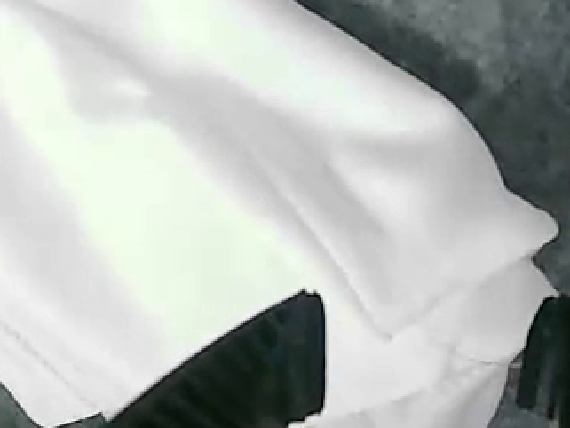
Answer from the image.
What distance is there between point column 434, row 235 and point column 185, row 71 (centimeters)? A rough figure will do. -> ~6 cm
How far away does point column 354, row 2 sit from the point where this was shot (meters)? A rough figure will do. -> 0.15 m from the camera.
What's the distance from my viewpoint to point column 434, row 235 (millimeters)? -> 156 mm from the camera.
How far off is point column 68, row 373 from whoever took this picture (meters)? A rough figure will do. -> 0.22 m or so.
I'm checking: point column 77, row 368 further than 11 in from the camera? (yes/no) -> no
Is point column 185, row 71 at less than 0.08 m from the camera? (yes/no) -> no
